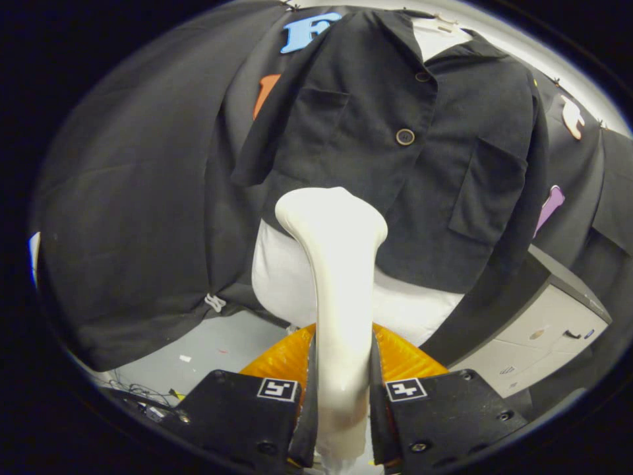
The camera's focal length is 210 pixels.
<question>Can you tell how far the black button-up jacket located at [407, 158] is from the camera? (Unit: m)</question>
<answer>0.218</answer>
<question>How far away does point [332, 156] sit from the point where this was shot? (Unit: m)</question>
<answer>0.244</answer>
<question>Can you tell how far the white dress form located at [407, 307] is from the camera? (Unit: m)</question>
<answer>0.261</answer>
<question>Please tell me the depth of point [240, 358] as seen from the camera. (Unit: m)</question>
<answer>0.902</answer>
